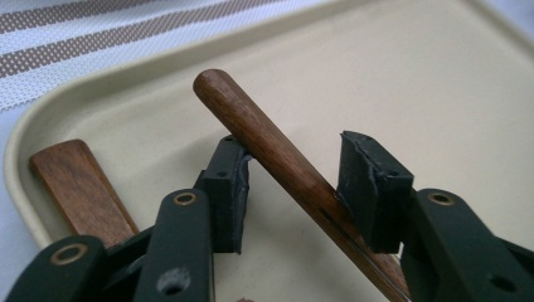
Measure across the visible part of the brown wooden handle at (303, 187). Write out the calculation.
Real size ≈ 1.2 cm
Edges: (293, 197), (319, 173)
Apparent size = √((319 - 293)² + (197 - 173)²) = 35 px
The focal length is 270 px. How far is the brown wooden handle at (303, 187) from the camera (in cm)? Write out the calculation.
Depth = focal length · real size / apparent size = 270 · 1.2 / 35 = 9.3 cm
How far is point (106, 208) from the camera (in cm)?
8.4
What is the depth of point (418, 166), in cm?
15.1
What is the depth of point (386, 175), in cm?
7.0
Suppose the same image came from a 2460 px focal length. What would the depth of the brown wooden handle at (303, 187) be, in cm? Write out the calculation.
Depth = focal length · real size / apparent size = 2460 · 1.2 / 35 = 84.3 cm
